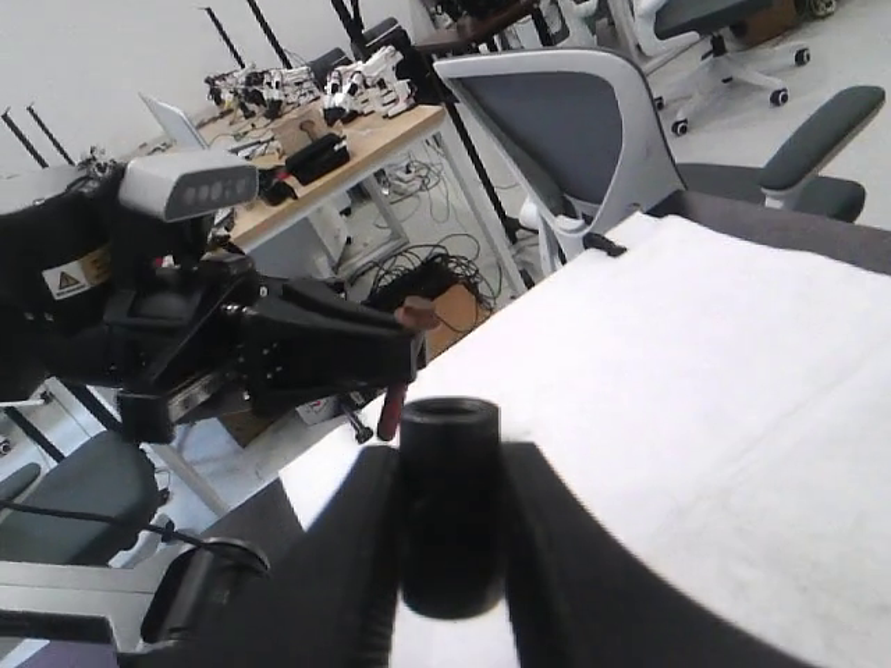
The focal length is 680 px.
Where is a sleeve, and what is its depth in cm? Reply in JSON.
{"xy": [450, 535], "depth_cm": 10.8}
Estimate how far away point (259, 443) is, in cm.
242.0
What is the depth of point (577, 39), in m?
3.149
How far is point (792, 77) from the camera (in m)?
2.743
